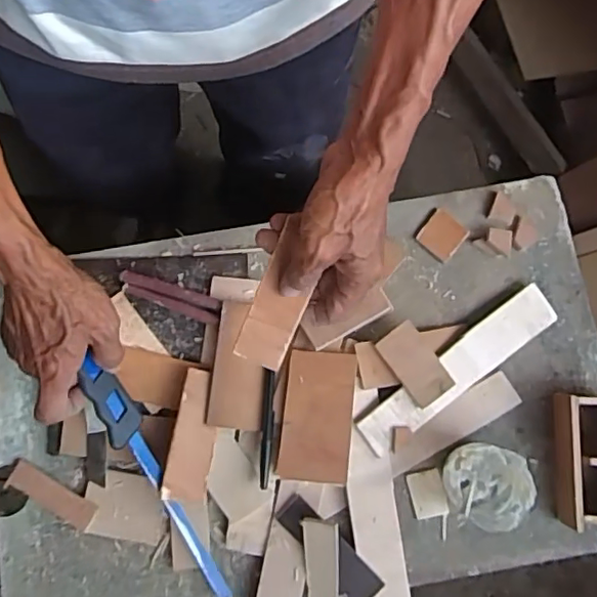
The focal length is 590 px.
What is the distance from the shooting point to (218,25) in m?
0.396

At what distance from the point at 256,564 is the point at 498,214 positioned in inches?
15.61

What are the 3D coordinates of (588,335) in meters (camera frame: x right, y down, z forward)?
(0.273, 0.034, 0.573)

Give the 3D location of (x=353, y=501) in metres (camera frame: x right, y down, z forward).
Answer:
(0.048, 0.177, 0.529)

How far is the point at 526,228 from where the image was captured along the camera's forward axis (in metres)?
0.580

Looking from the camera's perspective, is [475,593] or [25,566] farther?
[475,593]

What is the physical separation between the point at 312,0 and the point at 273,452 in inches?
14.44

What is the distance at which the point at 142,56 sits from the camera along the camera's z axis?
0.423 m

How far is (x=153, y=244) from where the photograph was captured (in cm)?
57.1

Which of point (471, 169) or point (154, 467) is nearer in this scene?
point (154, 467)

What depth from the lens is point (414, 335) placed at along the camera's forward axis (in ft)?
1.786

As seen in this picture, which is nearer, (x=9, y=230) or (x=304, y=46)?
(x=9, y=230)

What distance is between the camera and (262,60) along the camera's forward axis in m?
0.461

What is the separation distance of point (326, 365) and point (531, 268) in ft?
0.735

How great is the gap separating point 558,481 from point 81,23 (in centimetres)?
54.3

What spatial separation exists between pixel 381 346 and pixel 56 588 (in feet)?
1.163

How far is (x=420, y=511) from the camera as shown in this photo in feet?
1.777

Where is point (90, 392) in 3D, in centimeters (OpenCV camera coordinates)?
(-16.9, 7.6, 47.5)

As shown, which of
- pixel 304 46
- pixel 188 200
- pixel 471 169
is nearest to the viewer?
pixel 304 46

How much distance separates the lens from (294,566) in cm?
51.9

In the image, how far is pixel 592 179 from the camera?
39.10 inches

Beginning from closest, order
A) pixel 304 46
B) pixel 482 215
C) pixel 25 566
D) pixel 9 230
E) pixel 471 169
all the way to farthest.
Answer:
pixel 9 230
pixel 304 46
pixel 25 566
pixel 482 215
pixel 471 169

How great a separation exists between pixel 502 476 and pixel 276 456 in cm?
20.4
